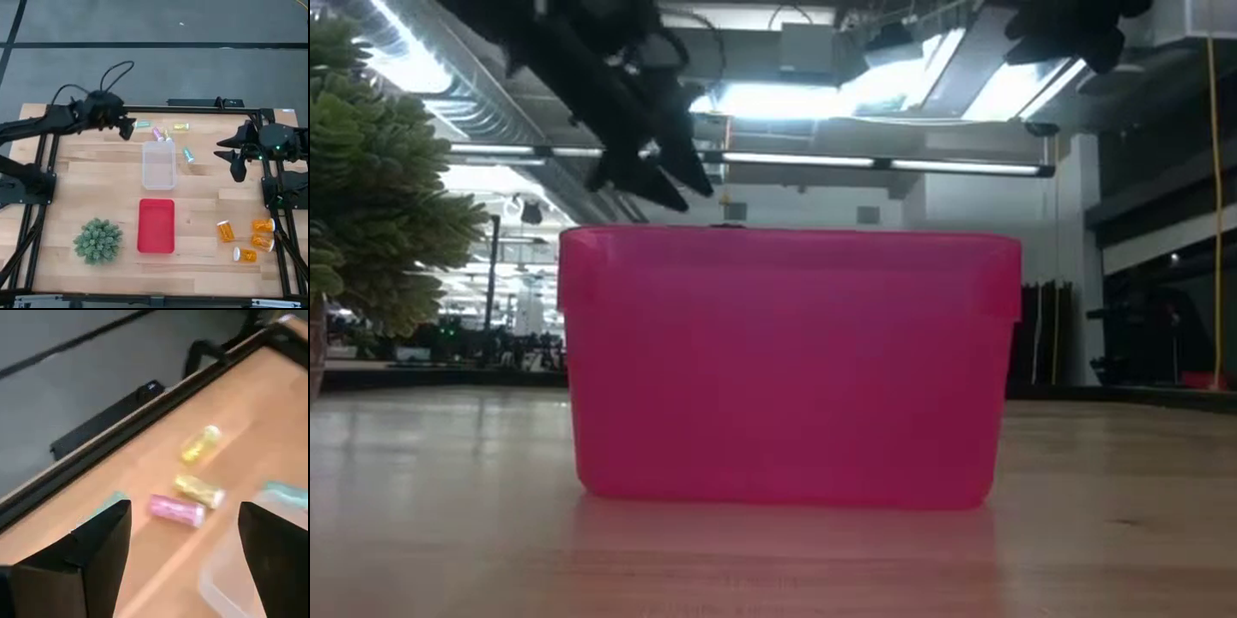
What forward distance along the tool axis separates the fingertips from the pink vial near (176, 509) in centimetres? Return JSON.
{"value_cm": 18.7}

